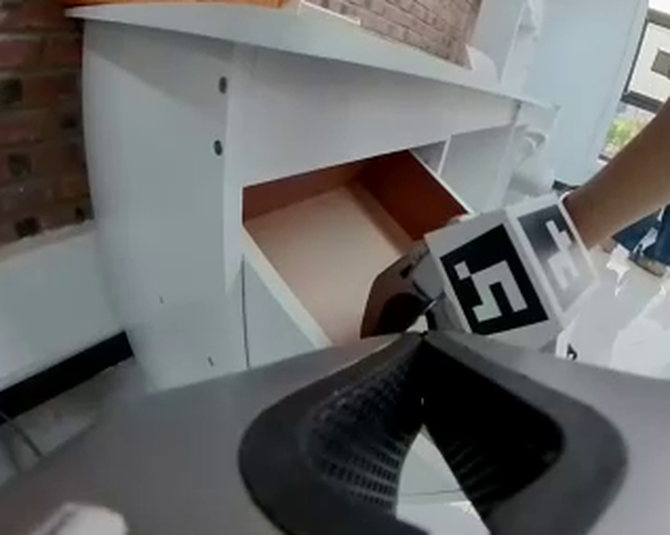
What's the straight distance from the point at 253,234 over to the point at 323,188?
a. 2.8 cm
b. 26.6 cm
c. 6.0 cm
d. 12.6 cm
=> d
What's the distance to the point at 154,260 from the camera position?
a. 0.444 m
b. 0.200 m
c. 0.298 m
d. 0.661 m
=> c
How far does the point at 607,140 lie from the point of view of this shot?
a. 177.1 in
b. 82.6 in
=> b
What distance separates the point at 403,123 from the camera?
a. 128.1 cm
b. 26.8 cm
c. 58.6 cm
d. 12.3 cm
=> b
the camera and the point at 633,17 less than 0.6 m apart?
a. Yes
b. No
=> b
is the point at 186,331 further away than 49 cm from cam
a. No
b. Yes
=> a
